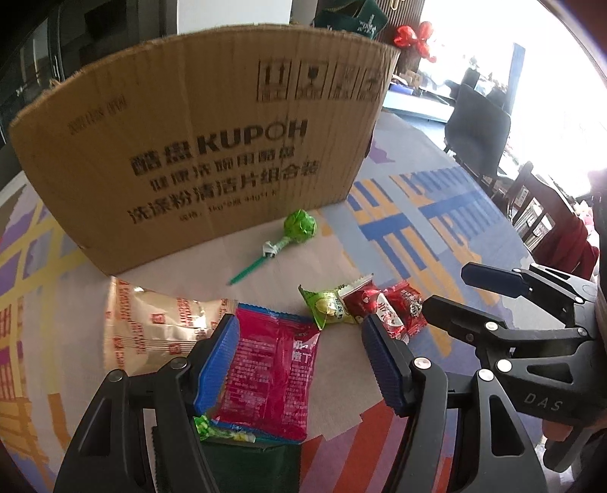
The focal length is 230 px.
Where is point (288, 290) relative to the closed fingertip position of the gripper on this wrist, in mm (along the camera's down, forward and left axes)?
(-12, 34, 8)

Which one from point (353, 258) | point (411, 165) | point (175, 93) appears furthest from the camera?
point (411, 165)

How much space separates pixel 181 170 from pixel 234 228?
72mm

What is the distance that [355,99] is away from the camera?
11.8 centimetres

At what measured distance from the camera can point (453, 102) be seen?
7.221 feet

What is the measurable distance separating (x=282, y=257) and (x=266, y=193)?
0.05 meters

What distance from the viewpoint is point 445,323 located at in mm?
111

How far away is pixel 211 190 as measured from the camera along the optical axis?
13.5 cm

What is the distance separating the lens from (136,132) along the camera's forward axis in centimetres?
7.8

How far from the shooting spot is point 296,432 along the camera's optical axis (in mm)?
106

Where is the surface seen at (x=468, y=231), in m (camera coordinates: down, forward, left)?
(-0.033, 0.229, -0.203)

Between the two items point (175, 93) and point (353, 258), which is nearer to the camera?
point (175, 93)

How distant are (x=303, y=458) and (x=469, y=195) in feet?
1.23

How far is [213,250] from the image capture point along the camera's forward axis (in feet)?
0.57

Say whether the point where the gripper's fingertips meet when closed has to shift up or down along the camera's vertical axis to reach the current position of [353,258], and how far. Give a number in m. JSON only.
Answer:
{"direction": "up", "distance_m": 0.034}

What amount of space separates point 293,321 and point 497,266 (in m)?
0.25

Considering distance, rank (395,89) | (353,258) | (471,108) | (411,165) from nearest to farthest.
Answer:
1. (353,258)
2. (411,165)
3. (471,108)
4. (395,89)

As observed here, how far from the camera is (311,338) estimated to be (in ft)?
0.46

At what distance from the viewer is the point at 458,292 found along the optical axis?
7.11 inches

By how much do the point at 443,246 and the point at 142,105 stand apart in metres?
0.26

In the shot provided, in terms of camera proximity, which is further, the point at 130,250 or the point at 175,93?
the point at 130,250

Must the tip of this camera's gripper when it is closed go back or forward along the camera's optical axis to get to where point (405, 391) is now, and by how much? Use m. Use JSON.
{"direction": "back", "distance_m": 0.067}

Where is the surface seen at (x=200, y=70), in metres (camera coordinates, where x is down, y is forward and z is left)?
(-0.082, 0.070, 0.044)

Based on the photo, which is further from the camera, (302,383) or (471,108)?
(471,108)

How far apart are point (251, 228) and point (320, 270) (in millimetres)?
66

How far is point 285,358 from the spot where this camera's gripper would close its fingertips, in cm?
2.5

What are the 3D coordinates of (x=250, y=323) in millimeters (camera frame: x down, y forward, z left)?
(40, 136, 31)
